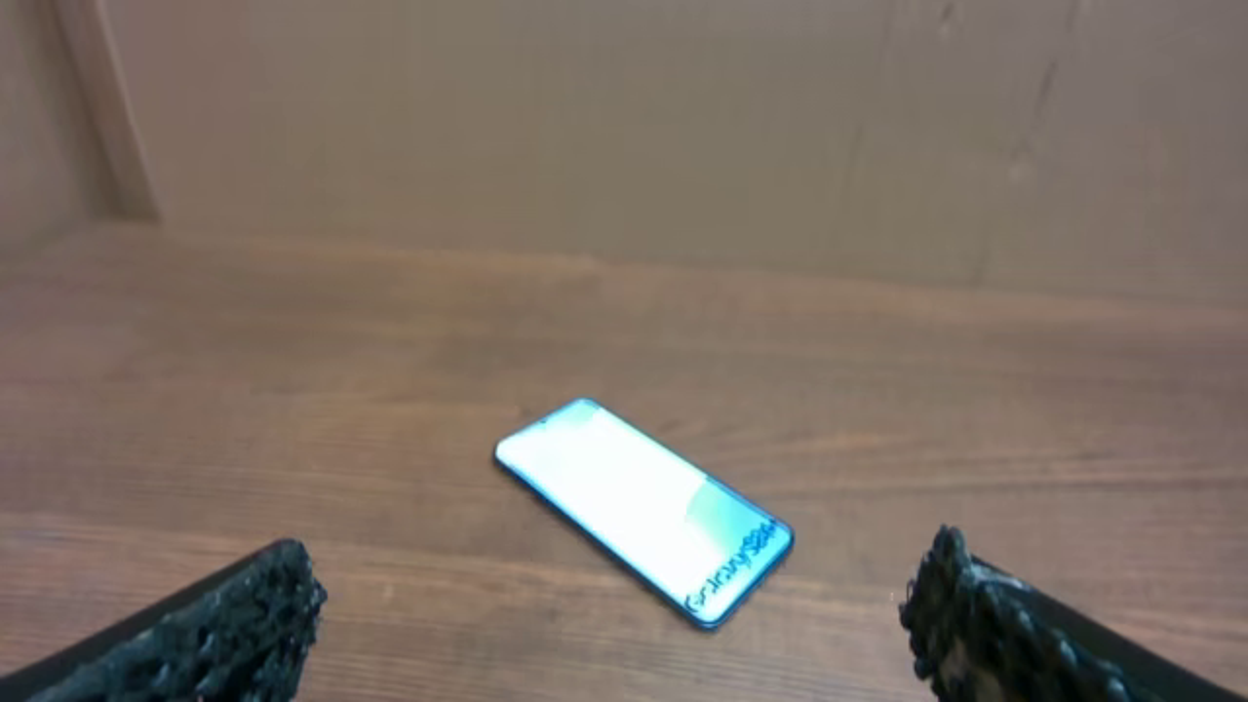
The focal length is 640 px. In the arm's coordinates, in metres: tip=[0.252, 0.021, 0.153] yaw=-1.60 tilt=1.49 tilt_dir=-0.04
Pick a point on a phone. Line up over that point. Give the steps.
Phone: pixel (644, 511)
Where the gripper would land: below the picture
Error right in the picture: about 0.022 m
Error up in the picture: about 0.172 m
Picture right, in the arm's axes = (cos(yaw), sin(yaw)) = (cos(-1.60), sin(-1.60)) = (-0.029, -1.000)
Picture up, in the arm's axes = (-sin(yaw), cos(yaw)) = (1.000, -0.029)
Move = error right * picture right + error up * picture up = 0.022 * (-0.029, -1.000) + 0.172 * (1.000, -0.029) = (0.171, -0.027) m
New position = tip + move = (0.252, 0.021) + (0.171, -0.027) = (0.423, -0.006) m
Distance to move = sqrt(0.171^2 + (-0.027)^2) = 0.173 m
Already lined up (within 0.02 m)? 0.173 >= 0.02, so no
